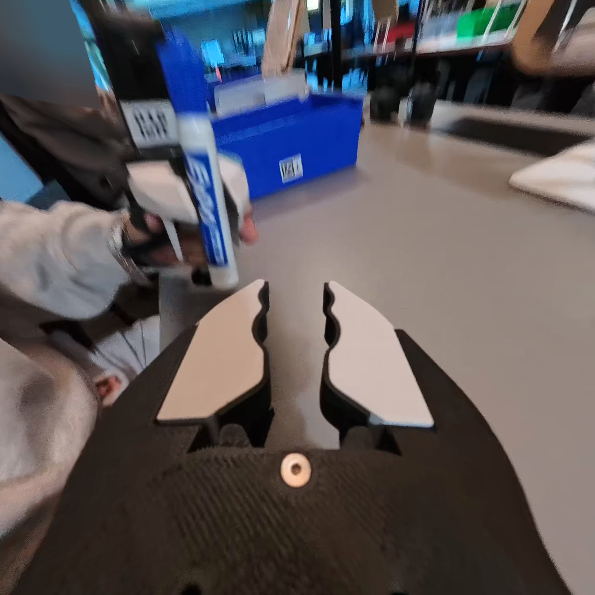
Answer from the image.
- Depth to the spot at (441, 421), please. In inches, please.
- The spot at (441, 421) sits about 2.5 inches away.
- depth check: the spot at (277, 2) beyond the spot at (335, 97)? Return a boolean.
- true
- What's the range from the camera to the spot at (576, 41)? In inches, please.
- Close to 8.9 inches.
